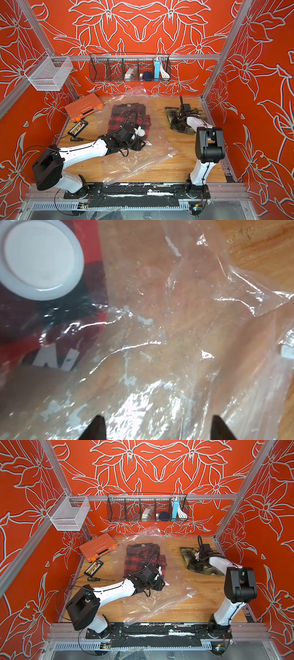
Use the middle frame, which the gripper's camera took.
The lateral and vertical move bringing the gripper in line with the white valve cap @ (35, 255) is 2.9 in left and 2.3 in up.
The gripper's remaining advance to be level with the white valve cap @ (35, 255) is 2.6 in.
